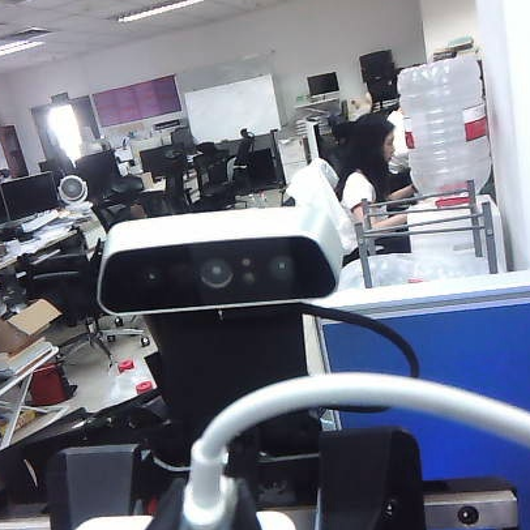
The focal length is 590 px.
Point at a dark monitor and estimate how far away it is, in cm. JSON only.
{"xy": [30, 195], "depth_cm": 417.8}
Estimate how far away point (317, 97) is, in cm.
598.8
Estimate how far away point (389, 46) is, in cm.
589.3
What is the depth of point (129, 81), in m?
6.069
